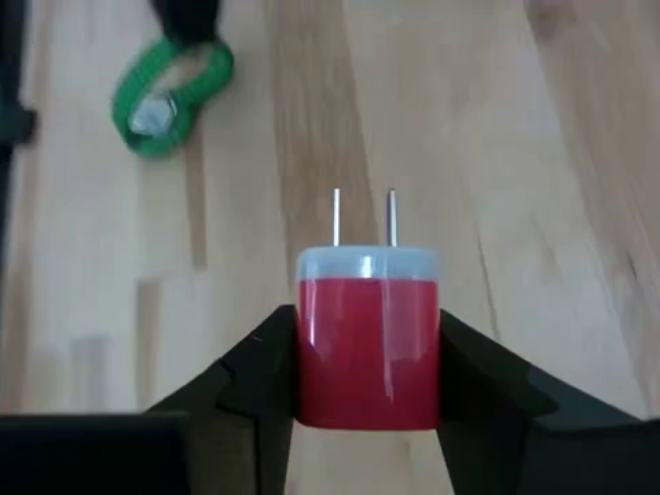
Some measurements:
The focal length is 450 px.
**Question:** Figure out whether the small red plug charger seen at 367,337 or point 25,286 is nearer the camera.
**Answer:** The small red plug charger seen at 367,337

**Question:** Range to point 524,63 (mm)?
**Answer:** Roughly 212 mm

**Question:** Please verify whether the lens is less than 40 mm from point 246,388.
**Answer:** No

**Question:** What's the z-distance of point 272,43 from the camera (mm)?
**Answer:** Roughly 257 mm

